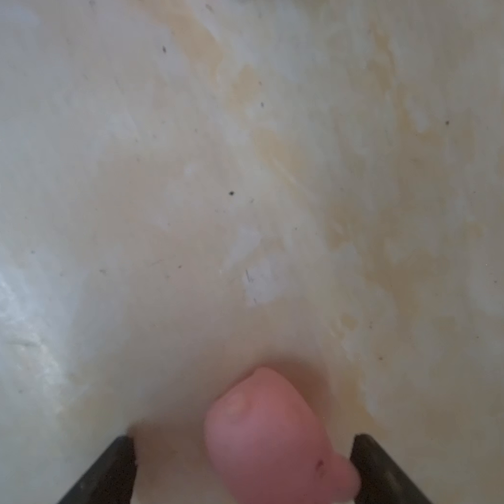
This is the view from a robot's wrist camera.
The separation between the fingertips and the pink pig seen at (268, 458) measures 1.6cm.
